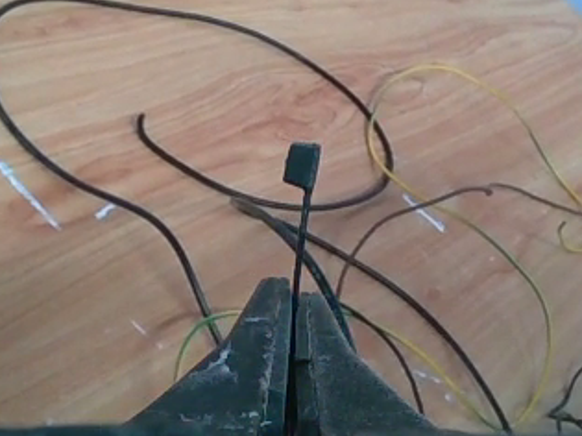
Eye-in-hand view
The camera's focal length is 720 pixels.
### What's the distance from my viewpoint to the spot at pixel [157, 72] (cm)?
31.5 centimeters

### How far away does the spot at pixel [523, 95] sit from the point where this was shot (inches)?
18.8 inches

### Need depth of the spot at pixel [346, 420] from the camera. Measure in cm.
8.1 centimeters

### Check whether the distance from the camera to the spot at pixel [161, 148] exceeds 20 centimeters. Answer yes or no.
yes

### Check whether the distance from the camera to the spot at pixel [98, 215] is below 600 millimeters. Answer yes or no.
yes

